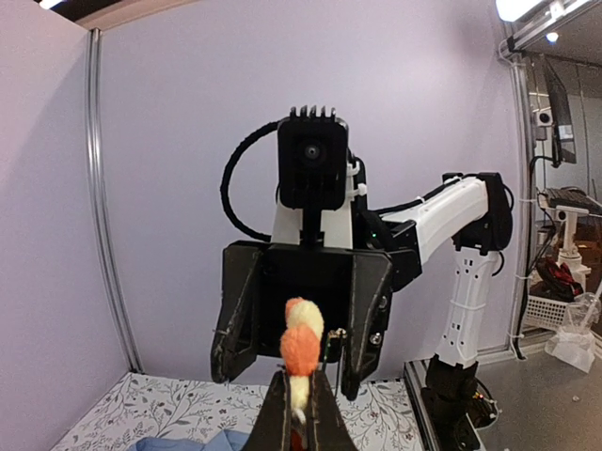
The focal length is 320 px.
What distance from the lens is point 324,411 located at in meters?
0.07

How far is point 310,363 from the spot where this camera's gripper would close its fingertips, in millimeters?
15

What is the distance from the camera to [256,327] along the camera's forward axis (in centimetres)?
17.3

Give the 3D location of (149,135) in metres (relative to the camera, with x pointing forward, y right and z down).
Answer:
(0.686, -0.352, -0.203)

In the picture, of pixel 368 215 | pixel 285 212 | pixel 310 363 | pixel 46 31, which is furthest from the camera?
pixel 46 31

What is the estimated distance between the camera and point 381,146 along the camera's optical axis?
636 millimetres

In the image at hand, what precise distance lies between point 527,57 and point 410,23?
27.3 cm

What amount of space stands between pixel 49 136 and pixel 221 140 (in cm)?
40.7

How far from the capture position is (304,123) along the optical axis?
6.01 inches

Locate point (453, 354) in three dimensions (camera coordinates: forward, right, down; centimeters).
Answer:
(44.4, 25.1, 21.5)

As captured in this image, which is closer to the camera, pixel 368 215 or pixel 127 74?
pixel 368 215

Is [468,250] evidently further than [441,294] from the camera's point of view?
No

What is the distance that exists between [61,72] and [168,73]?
0.908 ft

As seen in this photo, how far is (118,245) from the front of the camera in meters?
0.74

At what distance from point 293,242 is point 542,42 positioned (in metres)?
0.63

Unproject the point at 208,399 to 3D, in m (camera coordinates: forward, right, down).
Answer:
(0.627, -0.202, 0.402)

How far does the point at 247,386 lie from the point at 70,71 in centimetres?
87.9

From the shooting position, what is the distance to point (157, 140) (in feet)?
2.25

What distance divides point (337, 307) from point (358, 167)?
0.471 ft

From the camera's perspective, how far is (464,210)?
368 mm

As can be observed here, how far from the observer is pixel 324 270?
0.572 feet

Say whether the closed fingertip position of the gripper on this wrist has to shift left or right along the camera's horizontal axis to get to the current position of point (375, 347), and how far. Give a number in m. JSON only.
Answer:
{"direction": "right", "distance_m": 0.044}

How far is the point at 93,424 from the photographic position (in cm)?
49.9

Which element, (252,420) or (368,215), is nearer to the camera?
(368,215)

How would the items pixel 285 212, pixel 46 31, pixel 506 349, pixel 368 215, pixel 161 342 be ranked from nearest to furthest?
pixel 285 212
pixel 368 215
pixel 46 31
pixel 506 349
pixel 161 342

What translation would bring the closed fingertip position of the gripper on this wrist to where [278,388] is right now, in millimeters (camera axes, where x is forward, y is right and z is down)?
(-14, -6, -6)

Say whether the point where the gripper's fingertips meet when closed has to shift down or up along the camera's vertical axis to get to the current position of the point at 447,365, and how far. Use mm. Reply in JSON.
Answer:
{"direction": "down", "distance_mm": 184}
